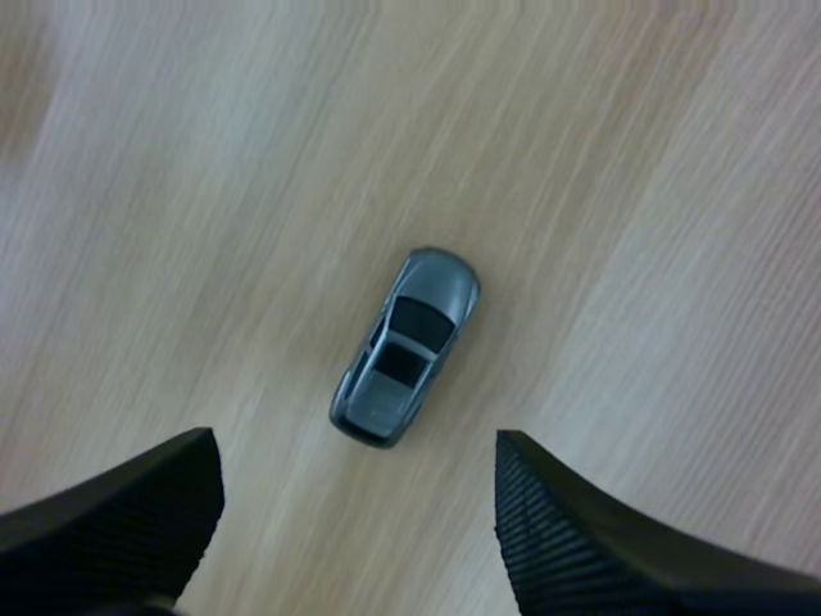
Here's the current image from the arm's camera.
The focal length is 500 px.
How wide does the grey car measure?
About 25 millimetres.
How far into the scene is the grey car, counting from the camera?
About 156 millimetres.
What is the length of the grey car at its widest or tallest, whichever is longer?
About 67 millimetres.
